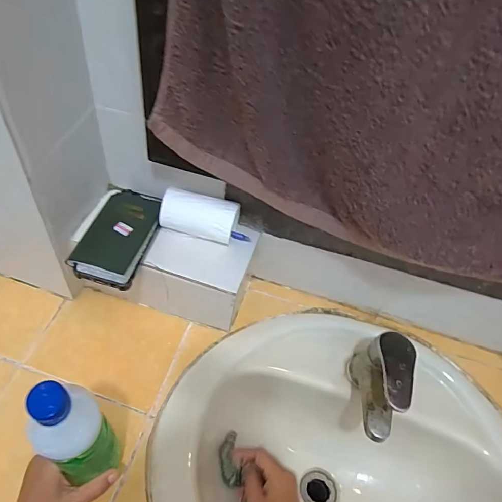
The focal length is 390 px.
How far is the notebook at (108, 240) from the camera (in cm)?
54.2
